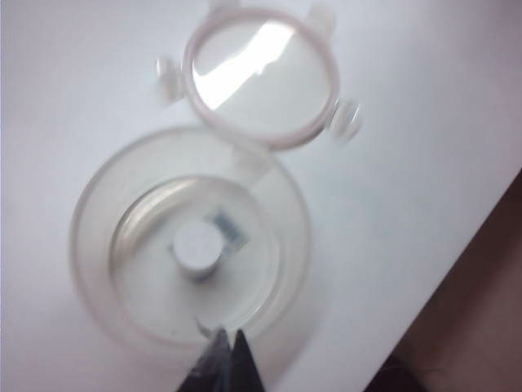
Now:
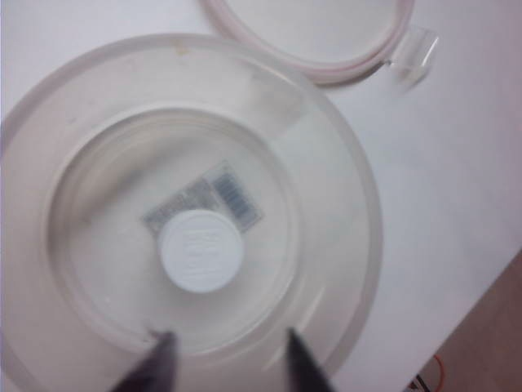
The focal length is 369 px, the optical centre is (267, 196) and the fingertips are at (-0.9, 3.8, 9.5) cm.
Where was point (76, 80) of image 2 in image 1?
[122, 163]
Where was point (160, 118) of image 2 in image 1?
[176, 182]
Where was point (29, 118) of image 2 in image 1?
[96, 189]
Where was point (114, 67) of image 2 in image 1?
[143, 152]
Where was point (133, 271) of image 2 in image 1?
[163, 283]
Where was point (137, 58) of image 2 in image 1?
[154, 145]
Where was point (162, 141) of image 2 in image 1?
[179, 196]
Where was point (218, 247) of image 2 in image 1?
[210, 242]
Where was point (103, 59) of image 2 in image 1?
[136, 148]
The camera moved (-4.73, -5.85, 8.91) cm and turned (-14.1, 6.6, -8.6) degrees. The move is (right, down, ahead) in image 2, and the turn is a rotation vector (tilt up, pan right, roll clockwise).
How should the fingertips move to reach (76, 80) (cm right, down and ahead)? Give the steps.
Match in image 1: (122, 163)
Lens distortion: small
Corrected for the turn = (122, 163) rotated by (14.1, -6.6, 8.6) degrees = (74, 35)
Shift in y = 35 - 80 = -45 px
Pixels from centre = 35 - 196 = -161 px
Depth = (focal length × move down - pixels from centre × move ahead) / shift = (369 × (-5.85) - (-161) × 8.91) / (-45) = (-2158.65 - (-1434.51)) / (-45) = -724.14 / (-45) = 16.1 cm
Right of the camera = (x - centre x) × depth / focal length = (76 - 267) × 16.1 / 369 = -8.3 cm
Down from the camera = (y - centre y) × depth / focal length = (80 - 196) × 16.1 / 369 = -5.1 cm
From the fingertips = (right, down, depth) - fingertips = (-8.3, -5.1, 16.1) - (-0.9, 3.8, 9.5) = (-7.4, -8.9, 6.6) cm
Between the fingers? no
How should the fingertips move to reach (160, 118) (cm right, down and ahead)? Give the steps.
Match in image 1: (176, 182)
Lens distortion: small
Corrected for the turn = (176, 182) rotated by (14.1, -6.6, 8.6) degrees = (134, 68)
Shift in y = 68 - 118 = -50 px
Pixels from centre = 68 - 196 = -128 px
Depth = (focal length × move down - pixels from centre × move ahead) / shift = (369 × (-5.85) - (-128) × 8.91) / (-50) = (-2158.65 - (-1140.48)) / (-50) = -1018.17 / (-50) = 20.4 cm
Right of the camera = (x - centre x) × depth / focal length = (160 - 267) × 20.4 / 369 = -5.9 cm
Down from the camera = (y - centre y) × depth / focal length = (118 - 196) × 20.4 / 369 = -4.3 cm
From the fingertips = (right, down, depth) - fingertips = (-5.9, -4.3, 20.4) - (-0.9, 3.8, 9.5) = (-5.0, -8.1, 10.9) cm
Between the fingers? no
